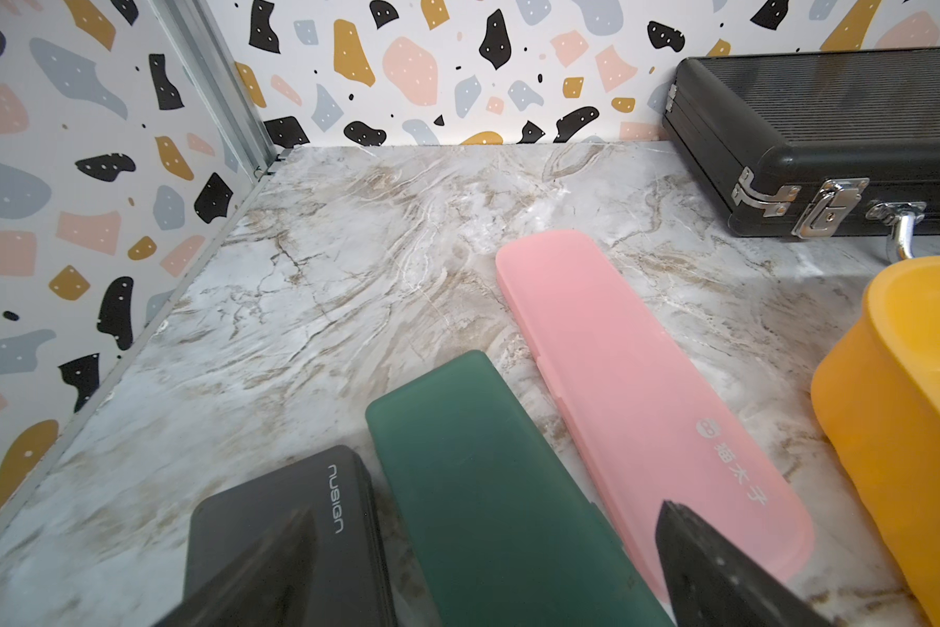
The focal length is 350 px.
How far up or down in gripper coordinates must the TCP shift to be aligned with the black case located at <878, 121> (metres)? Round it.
up 0.10 meters
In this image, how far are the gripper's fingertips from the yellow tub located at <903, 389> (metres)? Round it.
~0.16 meters
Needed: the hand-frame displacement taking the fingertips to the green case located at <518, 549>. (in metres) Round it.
right 0.01 meters, down 0.05 meters and forward 0.02 meters
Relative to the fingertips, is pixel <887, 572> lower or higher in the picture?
lower
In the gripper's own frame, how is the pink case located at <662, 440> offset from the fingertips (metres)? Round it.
right 0.09 meters, down 0.04 meters and forward 0.07 meters
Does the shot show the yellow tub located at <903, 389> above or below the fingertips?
above
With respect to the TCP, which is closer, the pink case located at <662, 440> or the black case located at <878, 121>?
the pink case
